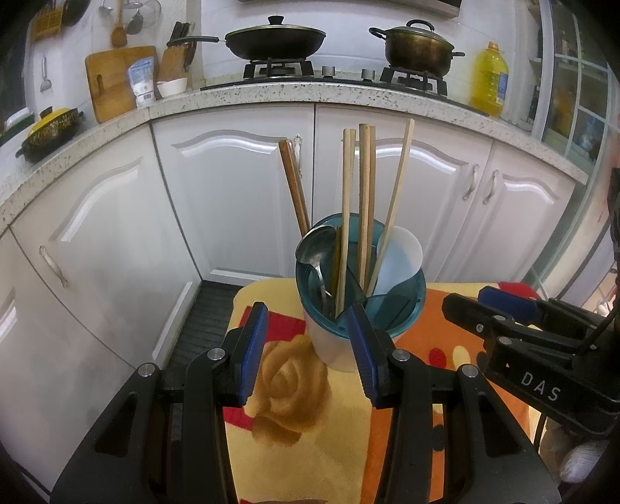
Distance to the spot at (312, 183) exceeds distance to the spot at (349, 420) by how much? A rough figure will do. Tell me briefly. By about 361 millimetres.
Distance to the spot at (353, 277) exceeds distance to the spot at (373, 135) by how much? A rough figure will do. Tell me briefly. By about 51 millimetres.
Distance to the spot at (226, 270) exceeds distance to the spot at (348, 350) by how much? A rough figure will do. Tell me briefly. By about 662 millimetres.
